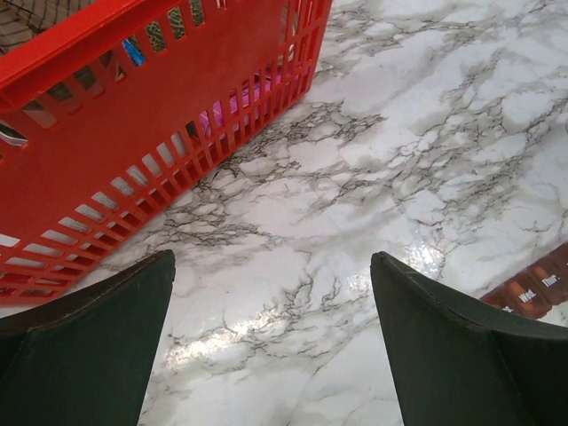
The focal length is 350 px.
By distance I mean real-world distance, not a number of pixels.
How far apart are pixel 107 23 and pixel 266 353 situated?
28.0 cm

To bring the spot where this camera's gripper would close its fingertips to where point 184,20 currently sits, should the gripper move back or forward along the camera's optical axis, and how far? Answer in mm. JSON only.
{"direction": "forward", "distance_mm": 59}

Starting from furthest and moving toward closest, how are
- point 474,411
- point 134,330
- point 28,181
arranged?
point 28,181, point 134,330, point 474,411

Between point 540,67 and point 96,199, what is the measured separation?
0.54 meters

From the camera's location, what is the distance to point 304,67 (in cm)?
36.8

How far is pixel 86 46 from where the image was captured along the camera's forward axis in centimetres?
16.4

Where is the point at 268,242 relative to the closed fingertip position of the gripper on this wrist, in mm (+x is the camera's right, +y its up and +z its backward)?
(-12, -8, -215)

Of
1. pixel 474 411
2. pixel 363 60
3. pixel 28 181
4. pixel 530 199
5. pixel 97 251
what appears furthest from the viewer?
pixel 363 60

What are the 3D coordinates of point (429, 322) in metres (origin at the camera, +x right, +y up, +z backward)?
(0.037, -0.027, -0.090)

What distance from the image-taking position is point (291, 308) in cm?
33.8

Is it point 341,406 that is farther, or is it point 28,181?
point 341,406

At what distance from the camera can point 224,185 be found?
1.279 ft

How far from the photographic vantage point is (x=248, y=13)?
24.4cm

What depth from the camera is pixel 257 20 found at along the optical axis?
25.8 cm

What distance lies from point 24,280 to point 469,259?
0.41 m

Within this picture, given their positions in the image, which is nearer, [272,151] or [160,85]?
[160,85]

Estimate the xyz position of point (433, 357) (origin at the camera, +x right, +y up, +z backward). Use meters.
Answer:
(0.037, -0.035, -0.087)

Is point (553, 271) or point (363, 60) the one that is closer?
point (553, 271)

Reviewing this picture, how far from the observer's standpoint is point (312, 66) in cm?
38.0

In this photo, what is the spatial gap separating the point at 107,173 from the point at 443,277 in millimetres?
318

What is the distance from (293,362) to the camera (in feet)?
1.05

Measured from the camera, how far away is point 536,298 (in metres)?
0.31

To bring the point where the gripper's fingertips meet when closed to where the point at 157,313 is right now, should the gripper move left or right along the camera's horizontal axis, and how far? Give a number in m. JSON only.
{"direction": "left", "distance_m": 0.042}

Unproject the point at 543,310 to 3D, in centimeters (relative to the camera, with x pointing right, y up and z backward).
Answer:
(23.2, -8.4, -31.1)

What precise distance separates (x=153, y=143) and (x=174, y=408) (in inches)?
9.14

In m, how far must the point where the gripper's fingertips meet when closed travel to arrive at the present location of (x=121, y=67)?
0.15

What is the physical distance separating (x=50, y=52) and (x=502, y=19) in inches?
21.81
